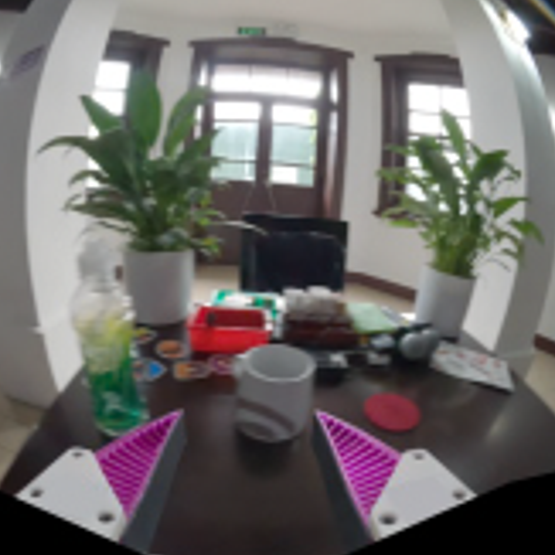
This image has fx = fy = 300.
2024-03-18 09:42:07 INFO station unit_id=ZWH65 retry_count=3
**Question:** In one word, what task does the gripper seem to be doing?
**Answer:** Grasping

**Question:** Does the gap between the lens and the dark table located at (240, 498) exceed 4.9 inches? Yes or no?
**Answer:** Yes.

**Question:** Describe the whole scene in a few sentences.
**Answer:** A dark table holds a pale mug, a clear bottle with green in it, a red tray, a flat red disc and various small items. Two leafy plants in white pots stand on either side, and an open gripper with magenta ribbed fingers reaches in from the bottom. Behind the table are a dark chair-like shape, white walls and windows with dark frames.

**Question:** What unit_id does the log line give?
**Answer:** ZWH65

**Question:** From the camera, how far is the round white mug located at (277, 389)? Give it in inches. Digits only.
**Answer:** 10.6

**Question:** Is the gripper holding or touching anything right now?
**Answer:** No, the gripper's jaws are open and empty.

